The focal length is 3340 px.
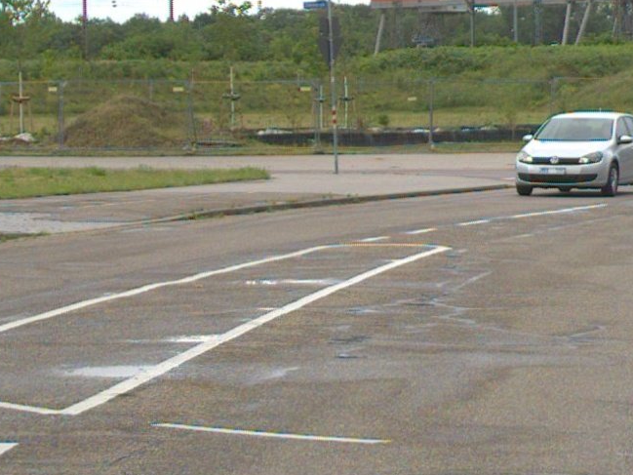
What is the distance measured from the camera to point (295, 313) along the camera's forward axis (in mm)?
25551

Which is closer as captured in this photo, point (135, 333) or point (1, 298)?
point (135, 333)

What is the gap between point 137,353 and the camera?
71.8 ft

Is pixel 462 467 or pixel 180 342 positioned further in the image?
pixel 180 342

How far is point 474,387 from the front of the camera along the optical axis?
1959 cm

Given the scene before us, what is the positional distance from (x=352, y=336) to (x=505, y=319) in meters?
2.05

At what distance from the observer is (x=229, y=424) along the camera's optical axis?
56.0ft

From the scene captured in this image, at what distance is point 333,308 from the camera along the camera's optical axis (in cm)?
2597

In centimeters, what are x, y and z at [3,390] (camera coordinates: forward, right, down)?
(1916, -178, 86)

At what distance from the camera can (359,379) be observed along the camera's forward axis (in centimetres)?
2003

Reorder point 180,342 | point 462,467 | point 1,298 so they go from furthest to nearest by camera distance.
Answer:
point 1,298 → point 180,342 → point 462,467

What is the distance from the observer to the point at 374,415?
703 inches

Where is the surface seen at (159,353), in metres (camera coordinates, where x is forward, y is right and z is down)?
(21.86, -1.02, 0.75)

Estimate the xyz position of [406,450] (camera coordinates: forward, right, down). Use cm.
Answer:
(1590, 43, 100)

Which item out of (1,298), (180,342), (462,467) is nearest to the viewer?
(462,467)

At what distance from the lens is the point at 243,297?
27249 mm

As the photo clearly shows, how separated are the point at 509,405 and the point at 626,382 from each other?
1.93m

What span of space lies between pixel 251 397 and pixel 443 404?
3.61 feet

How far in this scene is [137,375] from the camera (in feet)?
65.9

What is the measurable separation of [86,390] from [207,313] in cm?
661

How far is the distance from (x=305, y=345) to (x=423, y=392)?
3418mm

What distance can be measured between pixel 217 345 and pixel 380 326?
2.51 m
